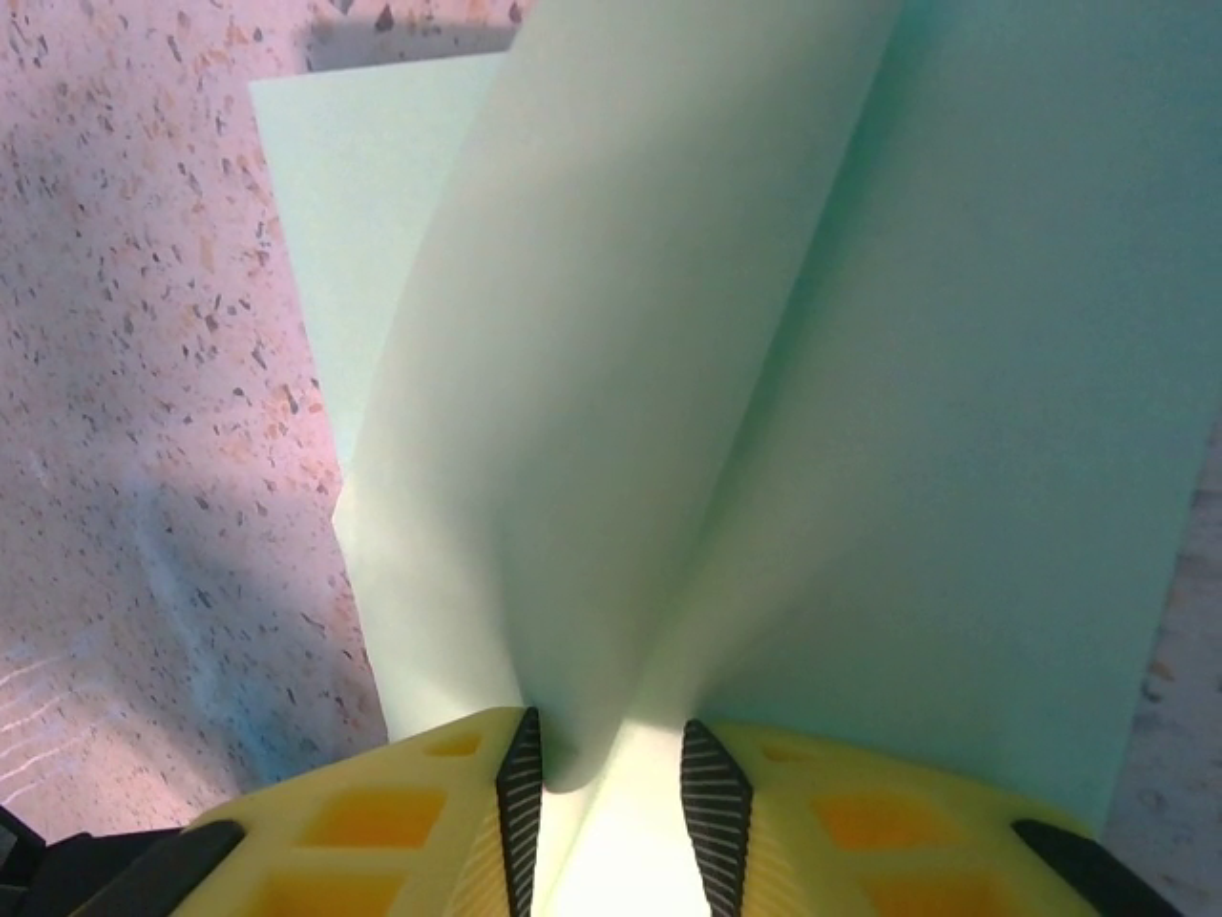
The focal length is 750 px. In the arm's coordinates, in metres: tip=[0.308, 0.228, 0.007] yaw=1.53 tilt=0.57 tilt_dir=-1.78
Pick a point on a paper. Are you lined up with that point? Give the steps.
Paper: at (875, 514)
Where the gripper would land: (634, 733)
Error right in the image ≈ 0.027 m
Error up in the image ≈ 0.037 m
Image right, in the arm's axes = (cos(yaw), sin(yaw)) = (cos(1.53), sin(1.53)) = (0.041, 0.999)
Image up, in the arm's axes = (-sin(yaw), cos(yaw)) = (-0.999, 0.041)
Move = error right × image right + error up × image up = 0.027 × (0.041, 0.999) + 0.037 × (-0.999, 0.041) = (-0.036, 0.028) m
Target = tip + move = (0.308, 0.228) + (-0.036, 0.028) = (0.272, 0.256) m
Distance to move = √((-0.036)² + 0.028²) = 0.046 m
Lined up (within 0.02 m)? 0.046 ≥ 0.02, so no
